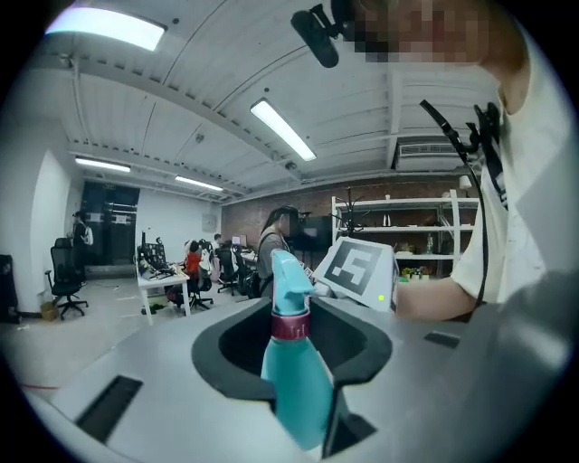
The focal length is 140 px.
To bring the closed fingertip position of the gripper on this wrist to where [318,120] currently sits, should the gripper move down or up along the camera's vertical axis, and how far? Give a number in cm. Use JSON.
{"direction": "up", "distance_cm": 165.0}

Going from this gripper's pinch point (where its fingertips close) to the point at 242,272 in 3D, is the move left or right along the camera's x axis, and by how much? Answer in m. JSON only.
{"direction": "left", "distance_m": 0.805}

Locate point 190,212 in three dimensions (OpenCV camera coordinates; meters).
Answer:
(-3.480, -0.684, 4.241)

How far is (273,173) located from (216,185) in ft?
5.15

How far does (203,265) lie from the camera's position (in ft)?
6.24

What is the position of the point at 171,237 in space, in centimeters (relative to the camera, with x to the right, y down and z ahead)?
(-388.5, 17.4, 373.7)

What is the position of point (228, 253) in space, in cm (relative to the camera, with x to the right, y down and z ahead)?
(-127.2, 45.7, 275.0)

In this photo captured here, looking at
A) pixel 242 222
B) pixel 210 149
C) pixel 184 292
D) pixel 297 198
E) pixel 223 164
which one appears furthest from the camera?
pixel 242 222

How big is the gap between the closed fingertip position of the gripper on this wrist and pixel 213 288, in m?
3.63

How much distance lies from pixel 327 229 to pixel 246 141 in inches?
86.70

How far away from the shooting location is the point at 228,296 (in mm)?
2667

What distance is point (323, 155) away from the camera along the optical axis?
2475 millimetres

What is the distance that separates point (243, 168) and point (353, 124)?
2.55 m

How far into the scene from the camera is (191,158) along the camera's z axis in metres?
2.42

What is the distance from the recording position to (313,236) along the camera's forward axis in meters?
2.93

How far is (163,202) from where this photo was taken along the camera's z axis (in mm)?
3469

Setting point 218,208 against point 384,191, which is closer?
point 384,191

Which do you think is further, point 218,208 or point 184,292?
point 218,208

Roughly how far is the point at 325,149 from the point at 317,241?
186.3cm

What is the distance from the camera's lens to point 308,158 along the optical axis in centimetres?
203.0

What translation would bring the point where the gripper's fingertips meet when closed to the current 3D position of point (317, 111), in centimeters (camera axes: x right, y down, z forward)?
(37.3, -165.9, 134.1)

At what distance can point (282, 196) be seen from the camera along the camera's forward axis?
12.301 feet

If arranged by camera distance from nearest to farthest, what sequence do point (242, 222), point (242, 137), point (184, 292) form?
point (184, 292)
point (242, 137)
point (242, 222)

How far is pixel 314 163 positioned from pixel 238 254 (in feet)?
8.06

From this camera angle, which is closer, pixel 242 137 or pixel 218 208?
pixel 242 137

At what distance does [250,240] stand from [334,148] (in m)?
3.44

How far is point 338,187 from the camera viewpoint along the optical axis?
2.95 m
